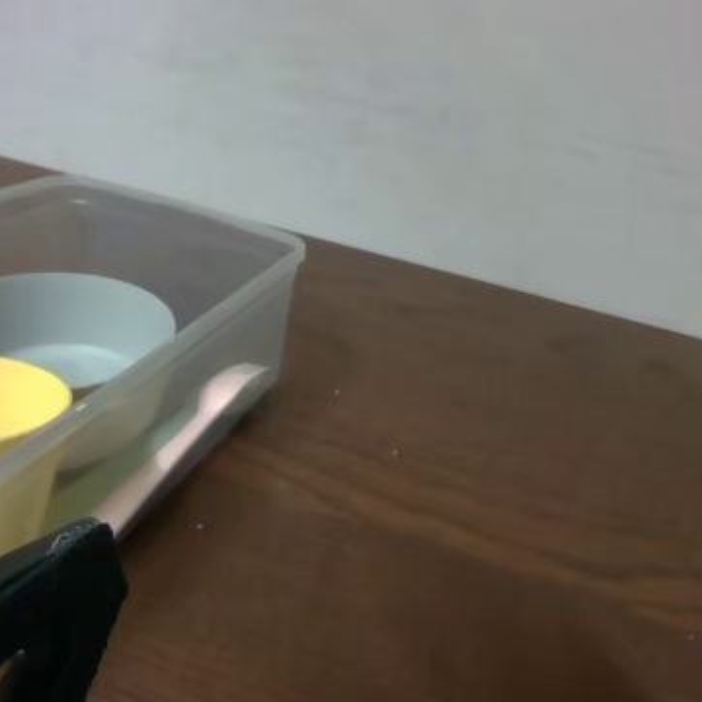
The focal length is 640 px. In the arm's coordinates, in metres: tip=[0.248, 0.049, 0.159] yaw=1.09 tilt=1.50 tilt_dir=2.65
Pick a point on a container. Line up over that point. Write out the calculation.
Container: at (248, 293)
Where the gripper would land: below the image
Gap right in the image ~ -0.075 m
Gap up in the image ~ 0.213 m
Image right, in the arm's axes = (cos(yaw), sin(yaw)) = (cos(1.09), sin(1.09)) = (0.462, 0.887)
Image up, in the arm's axes = (-sin(yaw), cos(yaw)) = (-0.887, 0.462)
Move = gap right * image right + gap up * image up = -0.075 * (0.462, 0.887) + 0.213 * (-0.887, 0.462) = (-0.224, 0.032) m
Target = tip + move = (0.248, 0.049) + (-0.224, 0.032) = (0.024, 0.081) m
Length of the move = sqrt((-0.224)**2 + 0.032**2) = 0.226 m
Lined up to begin with (within 0.02 m)? 0.226 >= 0.02, so no
